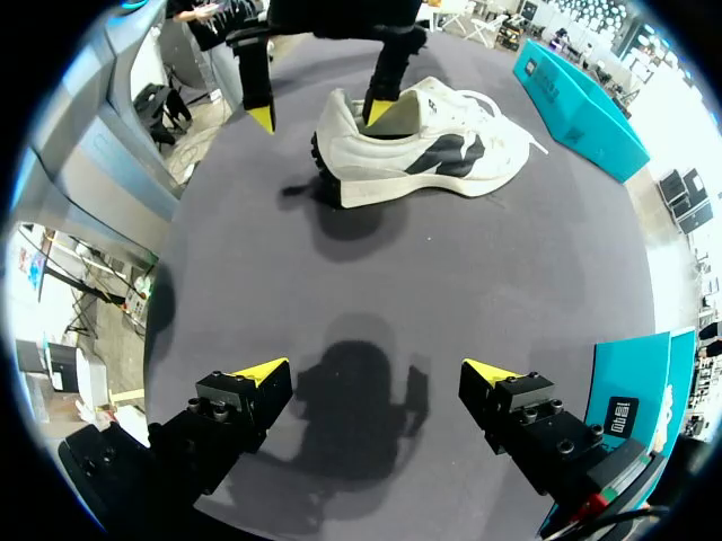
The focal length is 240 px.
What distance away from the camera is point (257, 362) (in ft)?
0.694

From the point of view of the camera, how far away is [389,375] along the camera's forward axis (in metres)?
0.216

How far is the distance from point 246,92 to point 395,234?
203 millimetres

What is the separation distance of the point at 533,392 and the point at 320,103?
1.446ft

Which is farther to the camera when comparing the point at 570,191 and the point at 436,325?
the point at 570,191

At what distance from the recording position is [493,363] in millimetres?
222

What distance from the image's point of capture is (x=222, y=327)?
0.713 ft

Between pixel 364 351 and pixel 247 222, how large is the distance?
20.0cm

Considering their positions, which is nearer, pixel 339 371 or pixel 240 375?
pixel 240 375

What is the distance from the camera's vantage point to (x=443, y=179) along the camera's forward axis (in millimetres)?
249

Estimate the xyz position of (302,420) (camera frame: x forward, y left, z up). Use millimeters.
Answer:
(199, 74, -145)

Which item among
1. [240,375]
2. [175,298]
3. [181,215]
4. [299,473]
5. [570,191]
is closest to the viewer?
[240,375]

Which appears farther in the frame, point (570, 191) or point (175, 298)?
point (570, 191)

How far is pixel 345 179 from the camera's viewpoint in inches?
8.60

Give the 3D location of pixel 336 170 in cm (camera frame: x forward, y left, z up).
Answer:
(20.6, 3.7, 10.0)

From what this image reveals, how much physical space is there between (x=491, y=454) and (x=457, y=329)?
0.537 feet

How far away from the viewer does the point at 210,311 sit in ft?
0.724

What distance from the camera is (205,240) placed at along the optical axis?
24.2 centimetres

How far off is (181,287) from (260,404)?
0.845 ft

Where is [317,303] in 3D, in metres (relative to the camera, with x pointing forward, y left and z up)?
(0.231, 0.059, -0.026)

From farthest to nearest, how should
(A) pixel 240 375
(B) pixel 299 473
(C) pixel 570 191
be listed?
(C) pixel 570 191 → (B) pixel 299 473 → (A) pixel 240 375

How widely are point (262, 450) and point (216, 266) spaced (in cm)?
21.7

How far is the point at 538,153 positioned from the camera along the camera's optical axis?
312 mm
